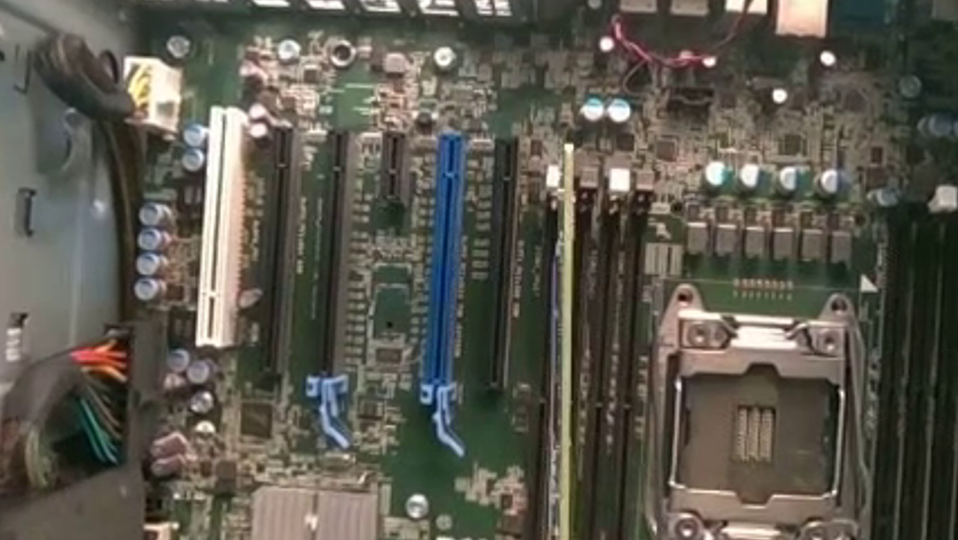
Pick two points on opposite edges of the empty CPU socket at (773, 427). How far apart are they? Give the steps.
Actual size ≈ 7.3 cm
Edges: (654, 424), (856, 430)
Size in the image = √((856 - 654)² + (430 - 424)²) = 202 px
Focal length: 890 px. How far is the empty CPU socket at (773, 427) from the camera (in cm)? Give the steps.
Distance = focal length · actual size / size in the image = 890 · 7.3 / 202 = 32.2 cm
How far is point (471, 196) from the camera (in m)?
0.33
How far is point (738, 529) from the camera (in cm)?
31.9
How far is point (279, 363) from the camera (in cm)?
32.0
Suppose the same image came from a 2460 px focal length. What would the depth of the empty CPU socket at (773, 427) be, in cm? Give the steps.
Distance = focal length · actual size / size in the image = 2460 · 7.3 / 202 = 88.9 cm
